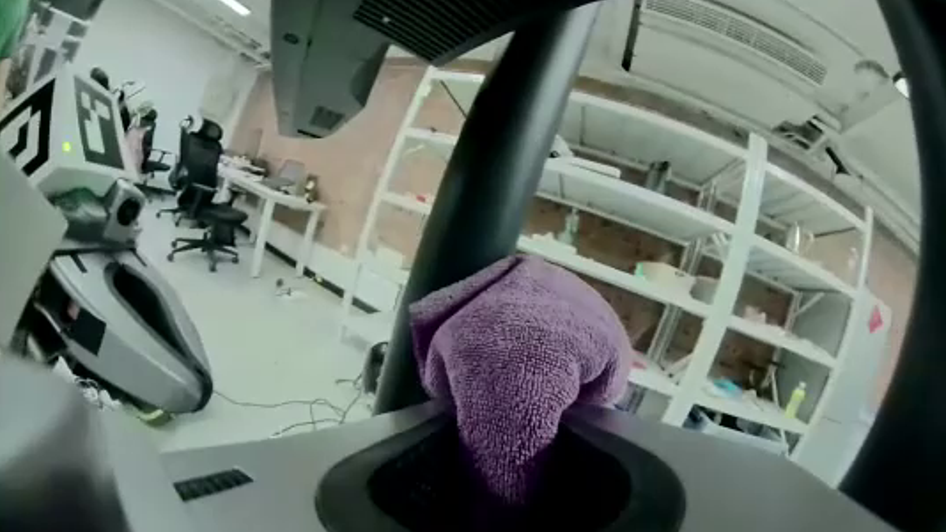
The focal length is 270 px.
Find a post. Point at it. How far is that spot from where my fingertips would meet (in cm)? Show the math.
Where the fingertips would meet: pixel (493, 391), depth: about 10.7 cm
Post: pixel (493, 172), depth: about 12.5 cm
Forward = object depth - fingertip depth = 12.5 - 10.7 = 1.8 cm
Right of the fingertips: about -0.1 cm
Down from the fingertips: about -9.7 cm
Straight-line distance = sqrt(forward^2 + right^2 + down^2) = sqrt(1.8^2 + (-0.1)^2 + (-9.7)^2) = 9.9 cm
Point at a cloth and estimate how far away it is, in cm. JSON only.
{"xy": [521, 343], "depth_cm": 9.3}
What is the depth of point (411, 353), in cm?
12.9
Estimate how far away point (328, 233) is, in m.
2.40
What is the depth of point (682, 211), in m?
1.16
